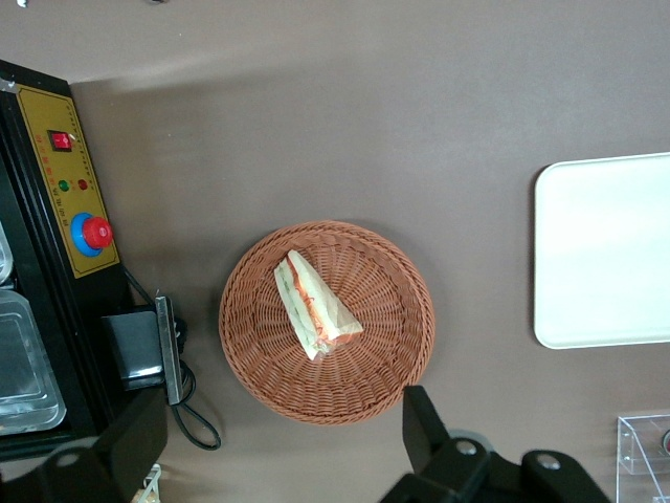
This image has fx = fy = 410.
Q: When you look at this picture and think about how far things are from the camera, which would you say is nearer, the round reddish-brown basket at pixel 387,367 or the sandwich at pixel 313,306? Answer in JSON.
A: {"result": "sandwich"}
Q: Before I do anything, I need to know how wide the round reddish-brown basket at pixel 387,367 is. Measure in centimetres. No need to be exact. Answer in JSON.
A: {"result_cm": 29}
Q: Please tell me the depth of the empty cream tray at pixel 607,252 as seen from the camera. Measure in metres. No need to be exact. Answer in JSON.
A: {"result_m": 0.56}
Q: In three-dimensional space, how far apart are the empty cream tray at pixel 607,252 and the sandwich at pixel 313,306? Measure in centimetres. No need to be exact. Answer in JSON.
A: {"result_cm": 42}
